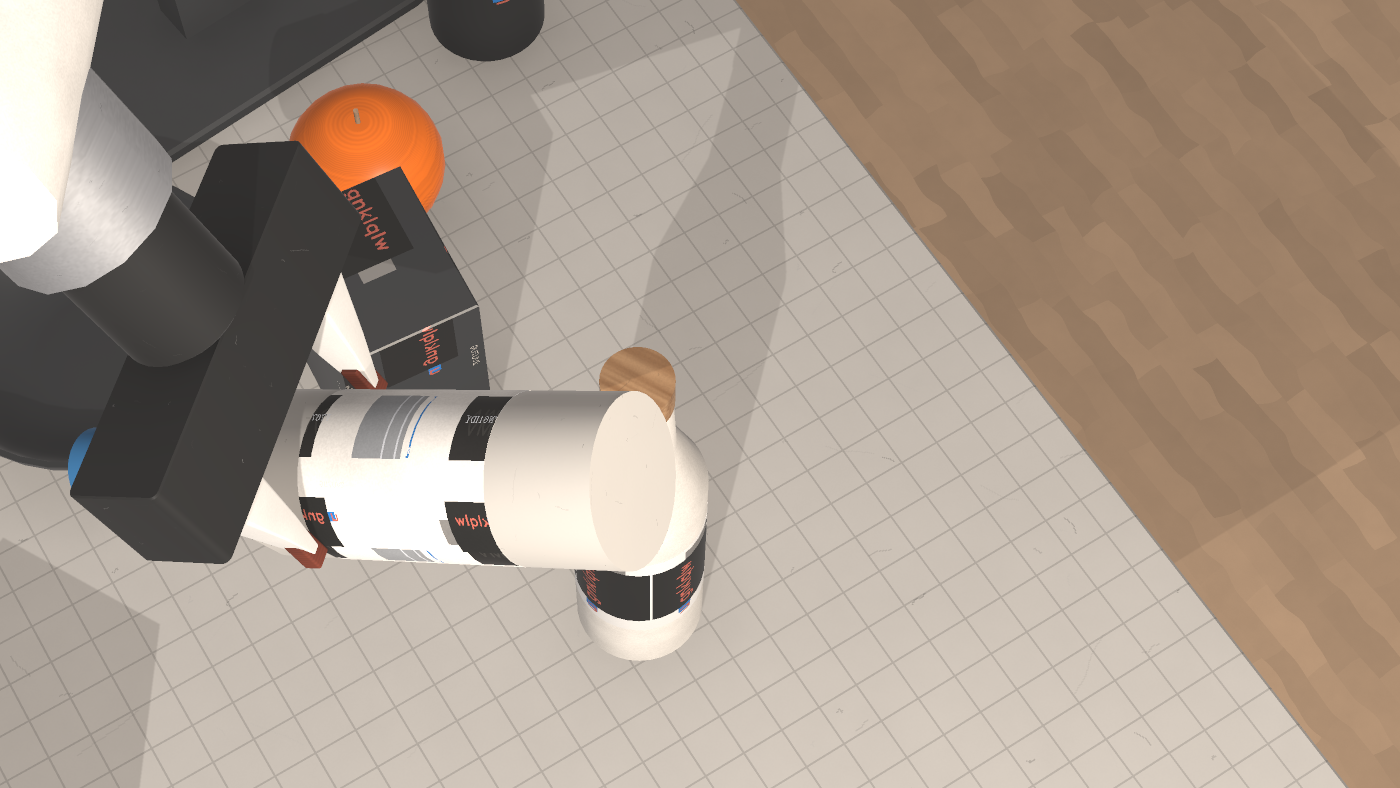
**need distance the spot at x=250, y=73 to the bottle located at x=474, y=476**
around 53.8 centimeters

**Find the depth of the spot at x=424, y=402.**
around 79.7 centimeters

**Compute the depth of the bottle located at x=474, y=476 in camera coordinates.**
around 77.1 centimeters

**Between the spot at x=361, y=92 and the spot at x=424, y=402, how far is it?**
around 40.9 centimeters

